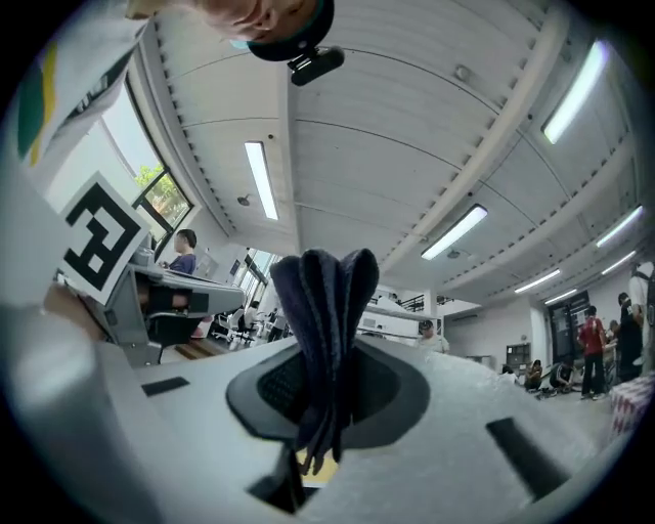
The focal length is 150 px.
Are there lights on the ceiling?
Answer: Yes, several.
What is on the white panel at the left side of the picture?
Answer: It is a black-and-white square marker pattern.
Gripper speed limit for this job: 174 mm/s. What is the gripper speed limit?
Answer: 174 mm/s.
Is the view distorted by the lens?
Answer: Yes, strong fisheye distortion.
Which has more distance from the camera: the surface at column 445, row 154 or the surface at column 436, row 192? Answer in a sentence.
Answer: The surface at column 436, row 192, it's more distant.
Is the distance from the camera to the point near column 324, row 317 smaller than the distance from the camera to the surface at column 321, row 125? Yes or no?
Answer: yes
